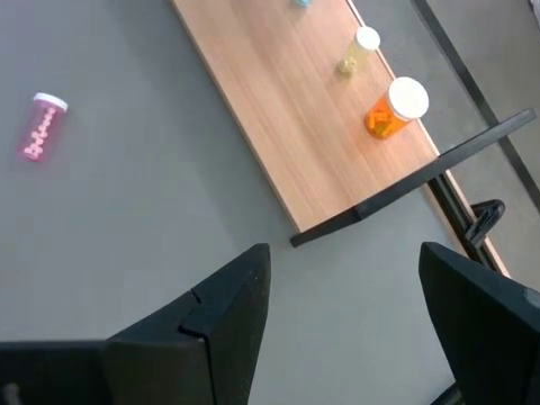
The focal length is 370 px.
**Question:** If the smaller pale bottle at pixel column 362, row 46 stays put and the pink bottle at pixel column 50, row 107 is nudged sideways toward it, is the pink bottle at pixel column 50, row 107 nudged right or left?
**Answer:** right

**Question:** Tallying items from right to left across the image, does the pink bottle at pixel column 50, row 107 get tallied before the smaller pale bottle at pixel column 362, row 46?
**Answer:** no

